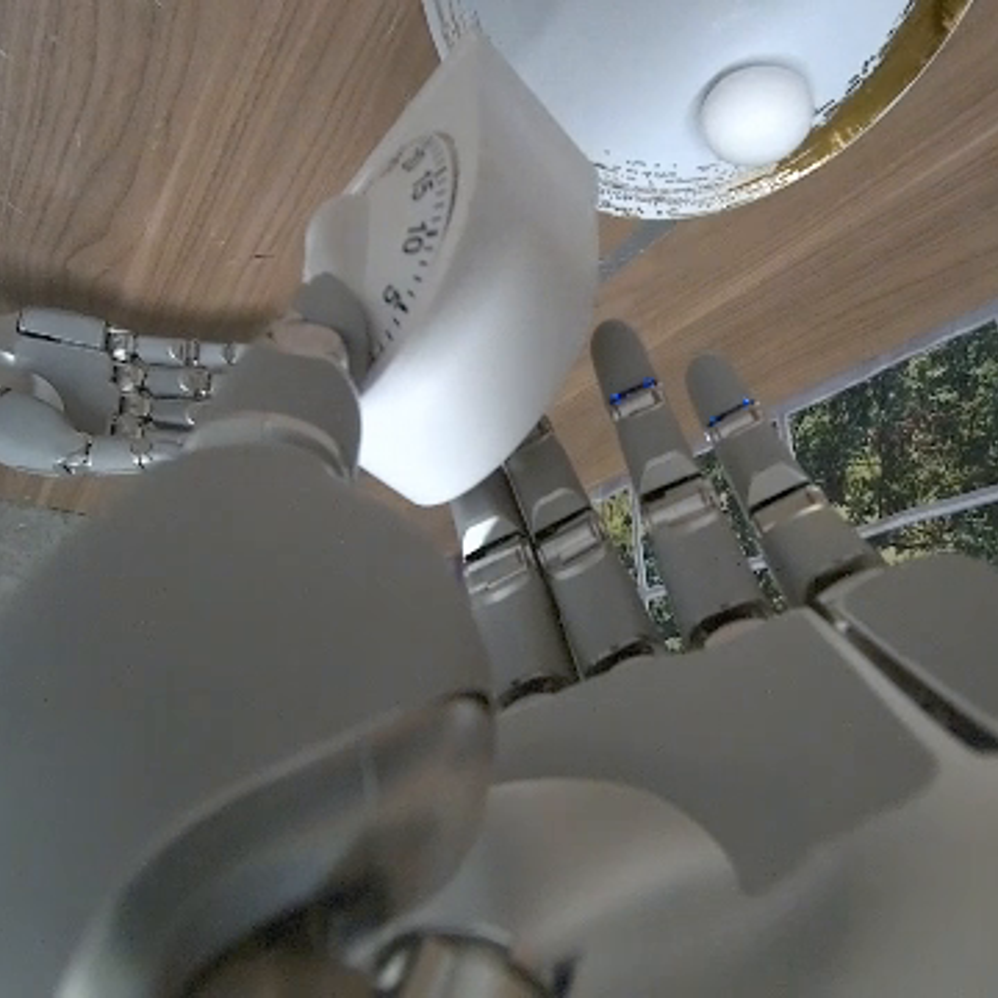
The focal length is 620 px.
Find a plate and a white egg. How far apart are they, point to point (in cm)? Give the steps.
Plate: at (844, 98), depth ≈ 34.3 cm
White egg: at (760, 115), depth ≈ 32.0 cm
Gap across the image ≈ 5.8 cm
Depth gap = 34.3 - 32.0 = 2.3 cm
Straight-line distance = √(gap across the image² + depth gap²) = √(5.8² + 2.3²) = 6.2 cm
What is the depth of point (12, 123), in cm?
34.7
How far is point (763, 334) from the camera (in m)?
0.538
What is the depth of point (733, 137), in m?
0.327
